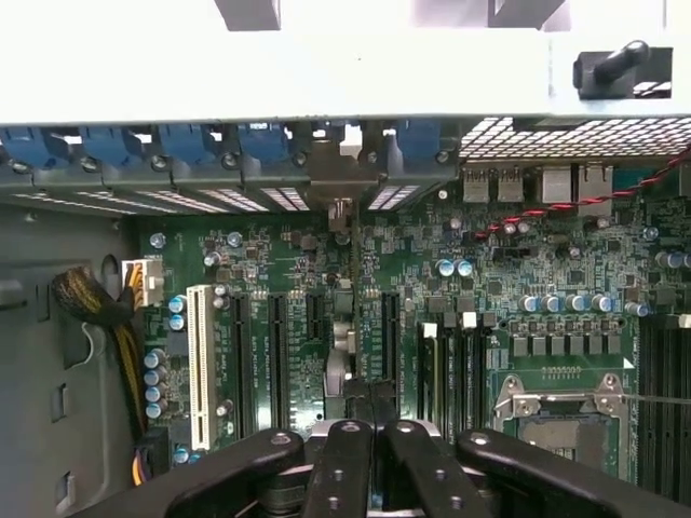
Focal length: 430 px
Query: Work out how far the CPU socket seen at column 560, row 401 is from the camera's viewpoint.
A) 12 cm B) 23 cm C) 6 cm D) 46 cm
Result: B
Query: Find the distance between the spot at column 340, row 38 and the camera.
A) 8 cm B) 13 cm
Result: A
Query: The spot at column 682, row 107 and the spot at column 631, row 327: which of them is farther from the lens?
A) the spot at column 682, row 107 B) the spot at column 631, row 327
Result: B
